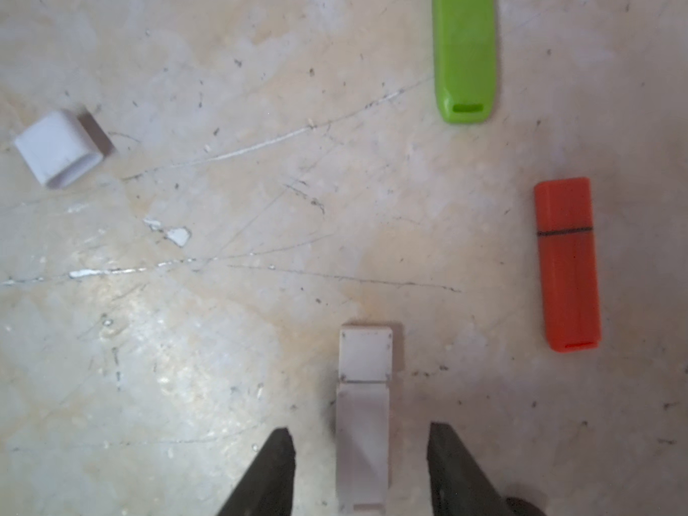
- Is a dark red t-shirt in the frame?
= No
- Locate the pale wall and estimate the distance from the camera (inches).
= No pale wall in view
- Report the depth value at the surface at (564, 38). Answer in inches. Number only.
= 4.7
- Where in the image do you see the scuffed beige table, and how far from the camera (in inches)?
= (184, 383), 4.7 inches
